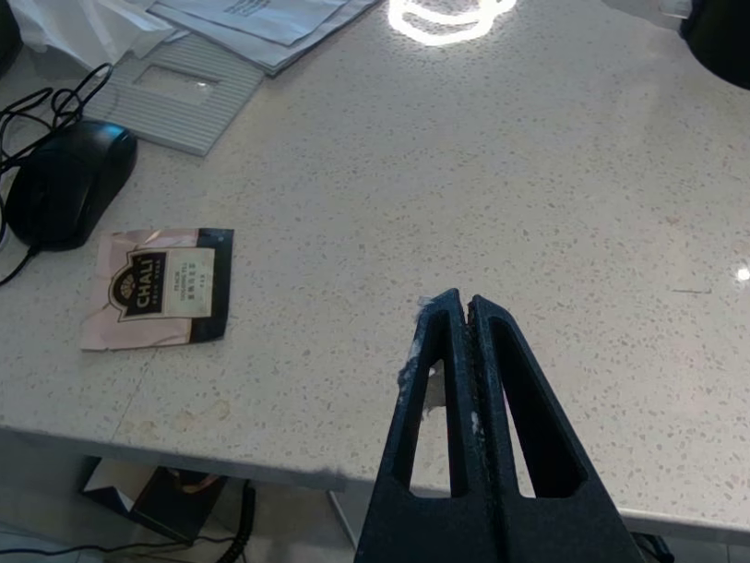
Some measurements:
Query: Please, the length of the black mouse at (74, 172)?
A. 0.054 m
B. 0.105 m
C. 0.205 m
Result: B
